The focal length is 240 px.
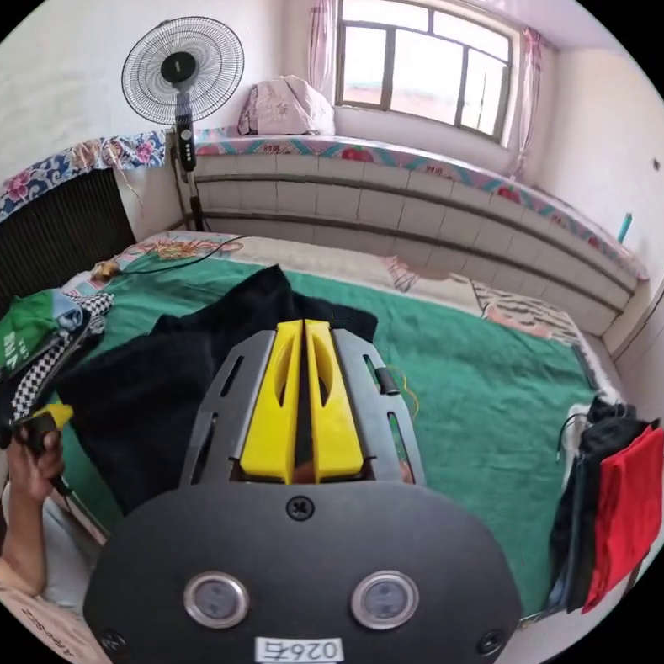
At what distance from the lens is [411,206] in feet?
3.615

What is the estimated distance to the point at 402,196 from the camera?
107.4 centimetres

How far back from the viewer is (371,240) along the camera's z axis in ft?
4.147

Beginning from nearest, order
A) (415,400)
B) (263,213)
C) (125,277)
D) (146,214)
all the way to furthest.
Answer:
(415,400), (125,277), (146,214), (263,213)

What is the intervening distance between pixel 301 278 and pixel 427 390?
452mm

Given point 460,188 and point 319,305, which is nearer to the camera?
point 319,305

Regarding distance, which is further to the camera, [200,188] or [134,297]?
[200,188]

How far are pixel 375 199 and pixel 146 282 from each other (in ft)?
3.642

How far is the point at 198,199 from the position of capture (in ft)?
3.168

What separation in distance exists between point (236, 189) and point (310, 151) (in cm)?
49.4

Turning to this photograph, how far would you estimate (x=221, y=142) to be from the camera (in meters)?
0.952

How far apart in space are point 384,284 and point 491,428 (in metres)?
0.491

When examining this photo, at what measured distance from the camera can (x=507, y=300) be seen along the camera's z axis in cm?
73.1

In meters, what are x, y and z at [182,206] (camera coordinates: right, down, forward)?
(-0.967, -0.836, 1.225)

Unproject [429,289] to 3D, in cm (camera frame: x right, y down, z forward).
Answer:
(31.1, -13.2, 71.3)

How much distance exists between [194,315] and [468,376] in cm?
65.6

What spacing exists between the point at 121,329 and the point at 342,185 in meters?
1.155

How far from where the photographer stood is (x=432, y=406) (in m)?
0.443

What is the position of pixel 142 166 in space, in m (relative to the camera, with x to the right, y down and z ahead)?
(-0.936, -0.857, 0.769)

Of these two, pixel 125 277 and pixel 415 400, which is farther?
pixel 125 277

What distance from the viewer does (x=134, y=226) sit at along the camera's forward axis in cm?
85.3

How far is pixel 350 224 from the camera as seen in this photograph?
4.015 ft

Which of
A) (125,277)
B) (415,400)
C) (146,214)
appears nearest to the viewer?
(415,400)
